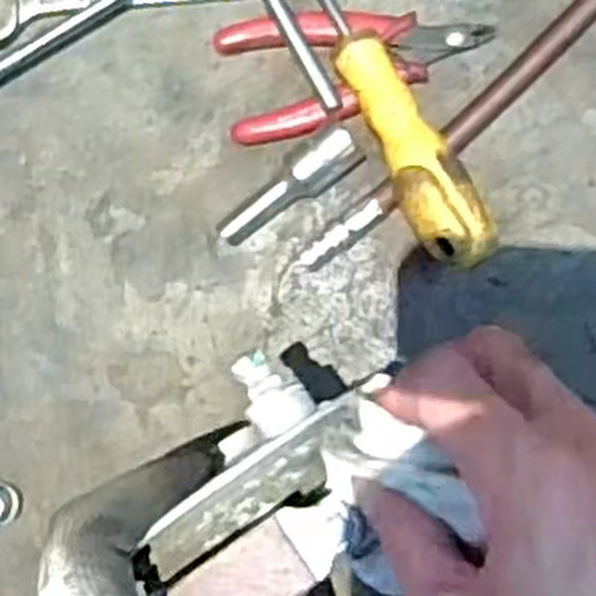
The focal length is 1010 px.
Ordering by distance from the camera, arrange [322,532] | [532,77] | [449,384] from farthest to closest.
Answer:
[532,77]
[322,532]
[449,384]

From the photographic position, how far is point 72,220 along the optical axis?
1.612 feet

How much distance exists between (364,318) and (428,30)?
0.138 meters

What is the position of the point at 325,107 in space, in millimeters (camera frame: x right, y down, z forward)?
(13, -88, 465)

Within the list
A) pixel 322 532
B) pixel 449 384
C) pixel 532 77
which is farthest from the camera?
pixel 532 77

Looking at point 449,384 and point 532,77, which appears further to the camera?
point 532,77

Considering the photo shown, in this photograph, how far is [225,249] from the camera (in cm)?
48.2

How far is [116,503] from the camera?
32.0 cm

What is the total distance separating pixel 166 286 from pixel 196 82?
0.330 ft

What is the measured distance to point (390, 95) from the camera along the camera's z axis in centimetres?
44.7

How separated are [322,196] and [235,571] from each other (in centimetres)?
20.7

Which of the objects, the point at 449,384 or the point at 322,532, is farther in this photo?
the point at 322,532

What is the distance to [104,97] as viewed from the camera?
48.5 centimetres

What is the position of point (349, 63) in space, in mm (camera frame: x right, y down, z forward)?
(23, -105, 450)

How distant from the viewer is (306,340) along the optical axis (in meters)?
0.484

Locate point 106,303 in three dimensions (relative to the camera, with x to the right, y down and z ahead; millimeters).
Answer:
(-94, 2, 491)

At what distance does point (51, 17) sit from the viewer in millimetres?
482

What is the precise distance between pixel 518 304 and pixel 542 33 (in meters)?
0.125

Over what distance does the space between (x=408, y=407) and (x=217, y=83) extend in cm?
23.2

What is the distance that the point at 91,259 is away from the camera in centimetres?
49.1

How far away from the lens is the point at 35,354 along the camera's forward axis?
19.45 inches

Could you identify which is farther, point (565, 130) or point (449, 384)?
point (565, 130)

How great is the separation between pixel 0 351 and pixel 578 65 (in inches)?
12.16
